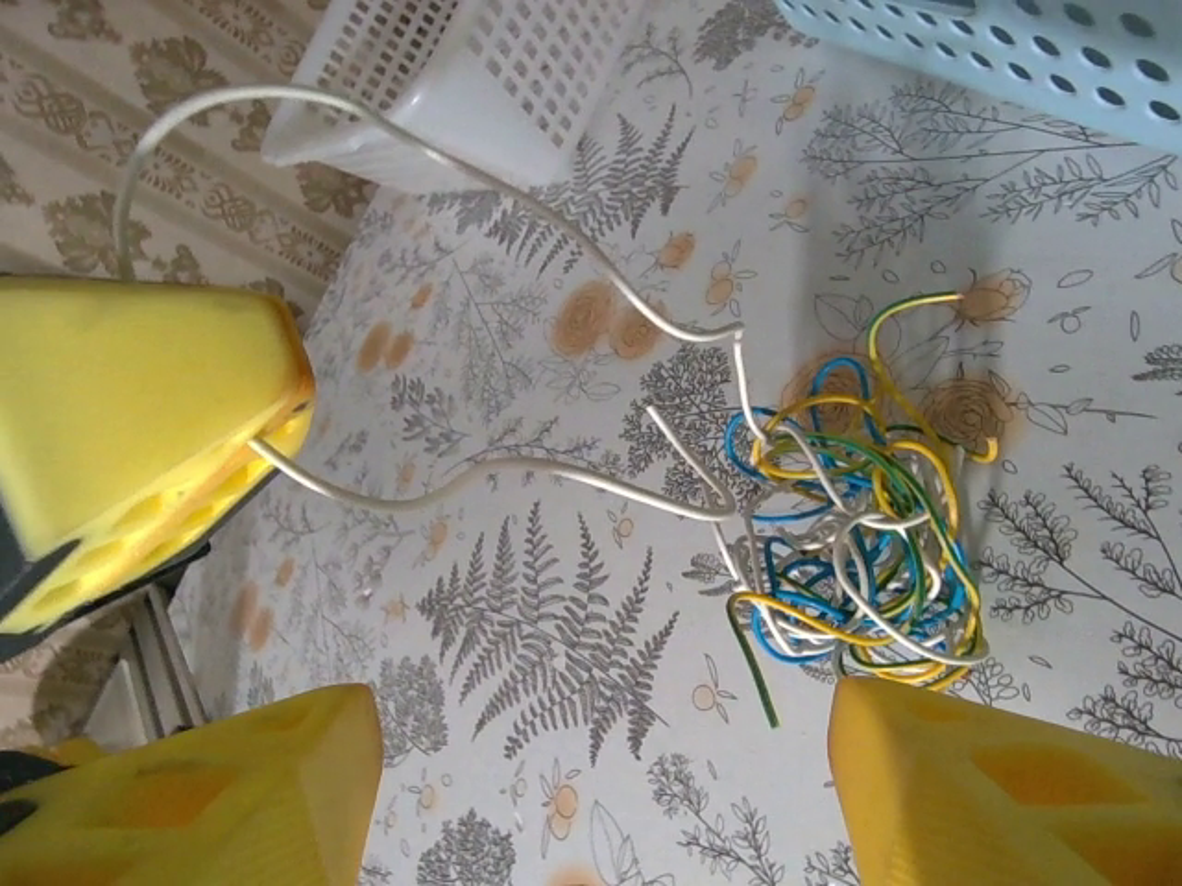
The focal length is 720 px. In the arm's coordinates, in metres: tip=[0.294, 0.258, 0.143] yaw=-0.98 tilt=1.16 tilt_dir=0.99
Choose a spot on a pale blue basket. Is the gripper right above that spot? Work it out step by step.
Pale blue basket: at (1094, 63)
Where the gripper would land: (952, 792)
Offset right in the picture ≈ 0.092 m
Offset up in the picture ≈ 0.156 m
Picture right, in the arm's axes = (cos(yaw), sin(yaw)) = (cos(-0.98), sin(-0.98)) = (0.557, -0.830)
Picture up, in the arm's axes = (-sin(yaw), cos(yaw)) = (0.830, 0.557)
Move = offset right × picture right + offset up × picture up = 0.092 × (0.557, -0.830) + 0.156 × (0.830, 0.557) = (0.181, 0.011) m
Goal = tip + move = (0.294, 0.258) + (0.181, 0.011) = (0.475, 0.269) m
Length of the move = √(0.181² + 0.011²) = 0.181 m
Lined up (within 0.02 m)? 0.181 ≥ 0.02, so no
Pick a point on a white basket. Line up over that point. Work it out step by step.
White basket: at (499, 82)
Where the gripper would land: (952, 792)
Offset right in the picture ≈ -0.097 m
Offset up in the picture ≈ 0.307 m
Picture right, in the arm's axes = (cos(yaw), sin(yaw)) = (cos(-0.98), sin(-0.98)) = (0.557, -0.830)
Picture up, in the arm's axes = (-sin(yaw), cos(yaw)) = (0.830, 0.557)
Move = offset right × picture right + offset up × picture up = -0.097 × (0.557, -0.830) + 0.307 × (0.830, 0.557) = (0.201, 0.252) m
Goal = tip + move = (0.294, 0.258) + (0.201, 0.252) = (0.495, 0.510) m
Length of the move = √(0.201² + 0.252²) = 0.322 m
Lined up already (within 0.02 m)? 0.322 ≥ 0.02, so no
